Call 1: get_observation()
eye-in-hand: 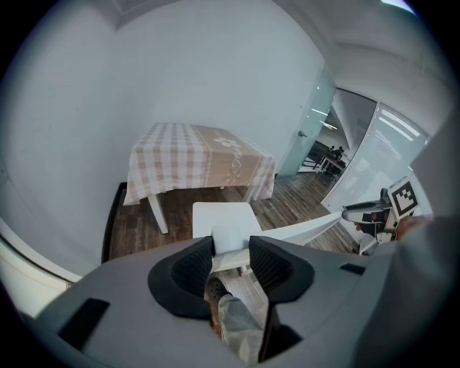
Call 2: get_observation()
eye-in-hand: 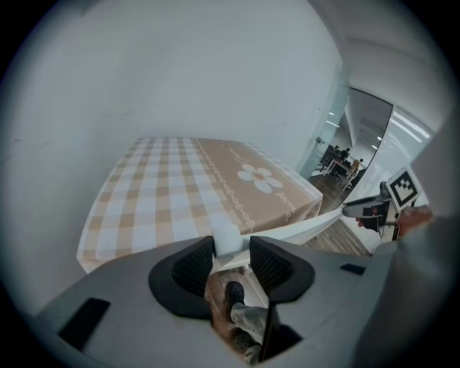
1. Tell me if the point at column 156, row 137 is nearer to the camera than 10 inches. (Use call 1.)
no
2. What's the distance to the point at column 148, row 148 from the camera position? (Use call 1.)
14.2 inches
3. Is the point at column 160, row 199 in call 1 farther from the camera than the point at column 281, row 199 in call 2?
yes
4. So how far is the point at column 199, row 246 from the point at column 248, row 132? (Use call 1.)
53.9 inches
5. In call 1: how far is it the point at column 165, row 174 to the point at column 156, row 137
8.0 inches
